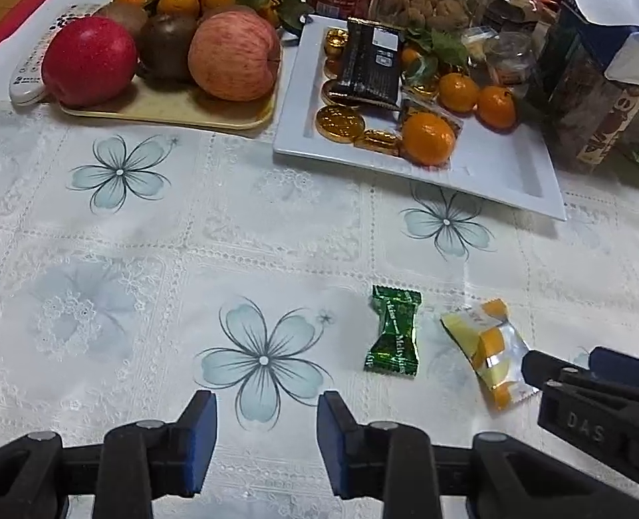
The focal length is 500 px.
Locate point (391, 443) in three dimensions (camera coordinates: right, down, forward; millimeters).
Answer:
(15, 37, 95)

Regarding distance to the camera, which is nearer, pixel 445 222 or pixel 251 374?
pixel 251 374

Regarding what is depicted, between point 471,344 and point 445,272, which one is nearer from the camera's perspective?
point 471,344

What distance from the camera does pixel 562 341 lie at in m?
0.34

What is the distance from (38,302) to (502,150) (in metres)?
0.41

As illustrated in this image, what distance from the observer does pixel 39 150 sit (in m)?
0.35

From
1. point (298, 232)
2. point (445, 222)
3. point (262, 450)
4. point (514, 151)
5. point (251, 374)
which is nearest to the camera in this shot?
point (262, 450)

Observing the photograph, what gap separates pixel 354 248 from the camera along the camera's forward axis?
344mm

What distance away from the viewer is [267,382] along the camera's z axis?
28.1 centimetres

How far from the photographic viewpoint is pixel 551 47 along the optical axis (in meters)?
0.45

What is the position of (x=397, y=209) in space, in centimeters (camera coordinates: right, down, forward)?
(5.9, -3.8, 37.1)

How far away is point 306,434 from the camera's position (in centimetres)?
26.8

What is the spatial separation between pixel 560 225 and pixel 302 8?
32.4cm

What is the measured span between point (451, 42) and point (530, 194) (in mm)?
169

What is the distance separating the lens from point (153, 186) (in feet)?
1.14

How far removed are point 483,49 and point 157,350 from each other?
40.9cm

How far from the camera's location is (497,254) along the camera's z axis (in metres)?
0.36

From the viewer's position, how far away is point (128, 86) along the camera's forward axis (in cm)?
40.1

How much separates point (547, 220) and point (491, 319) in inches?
5.50

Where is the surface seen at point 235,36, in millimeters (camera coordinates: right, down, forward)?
(-61, -173, 351)

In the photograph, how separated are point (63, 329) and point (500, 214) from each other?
340 mm

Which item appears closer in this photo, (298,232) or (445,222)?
(298,232)

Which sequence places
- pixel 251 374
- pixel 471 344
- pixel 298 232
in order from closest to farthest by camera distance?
pixel 251 374 < pixel 471 344 < pixel 298 232
